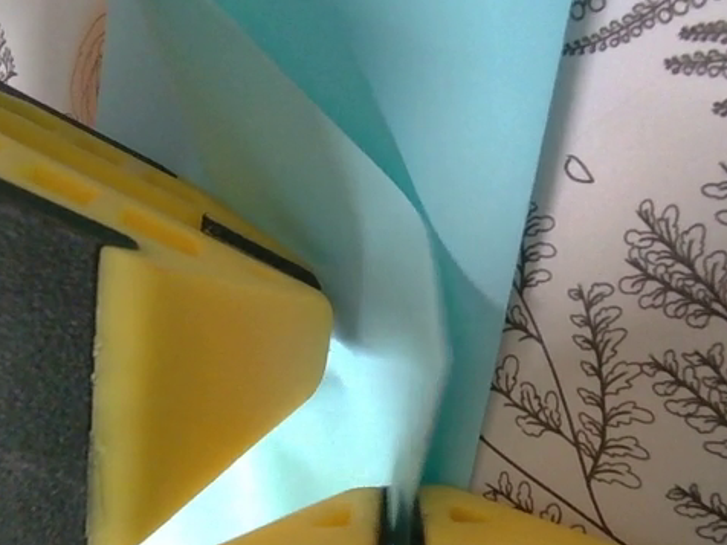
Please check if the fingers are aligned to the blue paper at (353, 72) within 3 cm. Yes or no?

no

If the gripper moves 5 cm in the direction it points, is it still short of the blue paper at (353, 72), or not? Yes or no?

no

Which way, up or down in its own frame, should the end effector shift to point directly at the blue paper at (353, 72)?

up

